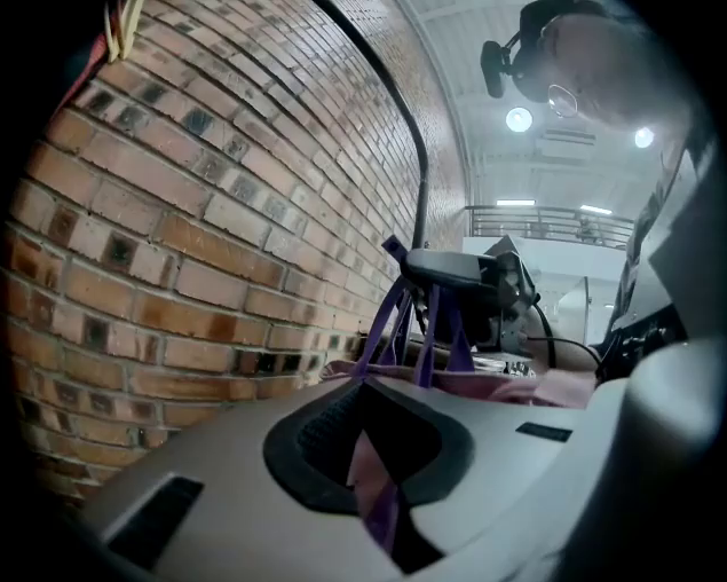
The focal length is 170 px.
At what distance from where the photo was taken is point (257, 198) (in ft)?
0.91

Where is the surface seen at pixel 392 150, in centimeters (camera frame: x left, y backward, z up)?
(-12.6, -64.1, 62.5)

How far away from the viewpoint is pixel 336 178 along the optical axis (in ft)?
1.38

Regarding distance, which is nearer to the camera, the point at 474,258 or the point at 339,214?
the point at 474,258

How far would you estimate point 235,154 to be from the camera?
22.2cm

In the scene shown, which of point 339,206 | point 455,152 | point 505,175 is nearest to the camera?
point 339,206

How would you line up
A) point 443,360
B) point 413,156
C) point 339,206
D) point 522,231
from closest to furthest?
point 443,360 < point 339,206 < point 413,156 < point 522,231

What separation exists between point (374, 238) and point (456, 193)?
2.50m

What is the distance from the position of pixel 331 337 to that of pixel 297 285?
18.8cm

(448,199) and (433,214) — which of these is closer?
(433,214)

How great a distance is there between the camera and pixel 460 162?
2.95m

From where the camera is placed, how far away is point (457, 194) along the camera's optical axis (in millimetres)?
2305

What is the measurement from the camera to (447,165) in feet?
5.42

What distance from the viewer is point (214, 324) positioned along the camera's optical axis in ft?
0.80

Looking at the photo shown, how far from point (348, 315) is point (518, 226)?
453.6 centimetres

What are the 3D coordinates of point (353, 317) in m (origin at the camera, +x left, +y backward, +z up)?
(0.033, -0.554, -0.087)

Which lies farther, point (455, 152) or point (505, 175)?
point (505, 175)

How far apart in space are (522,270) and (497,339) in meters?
0.08

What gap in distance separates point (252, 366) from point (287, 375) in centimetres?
9.7

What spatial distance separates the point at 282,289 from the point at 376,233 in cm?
39.5

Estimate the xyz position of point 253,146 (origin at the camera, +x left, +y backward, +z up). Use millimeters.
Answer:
(212, -243, 280)

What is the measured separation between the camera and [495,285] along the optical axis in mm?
151

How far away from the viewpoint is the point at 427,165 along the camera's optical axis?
36.1 cm
